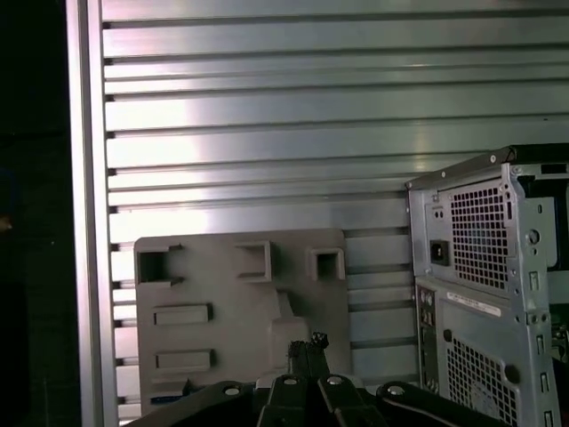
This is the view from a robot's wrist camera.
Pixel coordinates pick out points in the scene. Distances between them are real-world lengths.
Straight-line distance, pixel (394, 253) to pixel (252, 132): 19.9 cm.
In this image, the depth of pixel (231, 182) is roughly 37.5 cm.
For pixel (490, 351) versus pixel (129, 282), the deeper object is pixel (129, 282).
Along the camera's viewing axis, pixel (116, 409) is 36.3 cm out.
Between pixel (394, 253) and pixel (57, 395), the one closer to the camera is pixel (394, 253).
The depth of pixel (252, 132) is 37.7 cm.
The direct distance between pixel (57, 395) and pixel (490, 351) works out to 133.9 cm.
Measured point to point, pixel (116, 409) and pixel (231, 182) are 26.5 cm apart.
